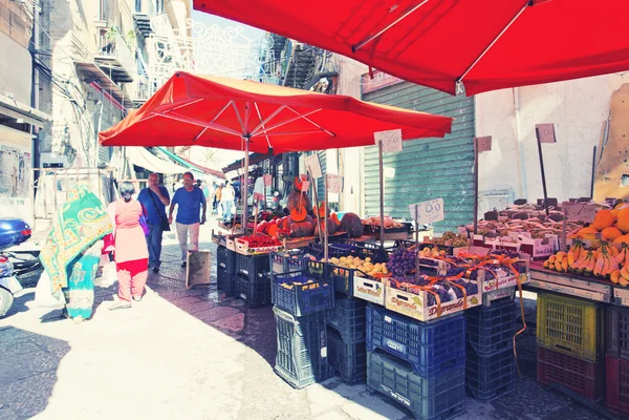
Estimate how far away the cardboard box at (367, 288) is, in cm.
326.6
